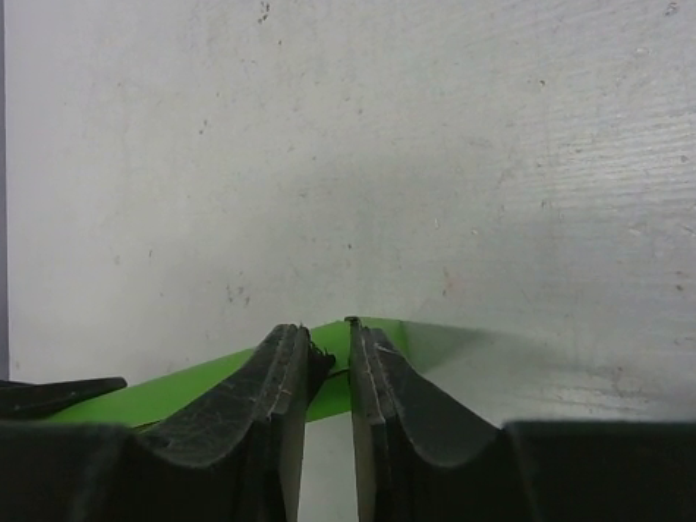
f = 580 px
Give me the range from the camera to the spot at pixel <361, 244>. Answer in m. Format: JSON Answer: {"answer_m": 0.252}
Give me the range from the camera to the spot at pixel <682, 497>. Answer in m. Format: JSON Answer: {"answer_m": 0.037}
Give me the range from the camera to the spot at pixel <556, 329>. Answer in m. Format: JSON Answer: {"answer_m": 0.191}
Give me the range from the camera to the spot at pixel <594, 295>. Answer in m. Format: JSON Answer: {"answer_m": 0.182}
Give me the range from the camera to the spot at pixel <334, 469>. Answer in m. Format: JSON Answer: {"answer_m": 0.267}
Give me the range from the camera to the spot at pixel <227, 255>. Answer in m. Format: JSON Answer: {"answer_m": 0.324}
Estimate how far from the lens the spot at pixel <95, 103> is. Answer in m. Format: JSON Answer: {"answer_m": 0.450}
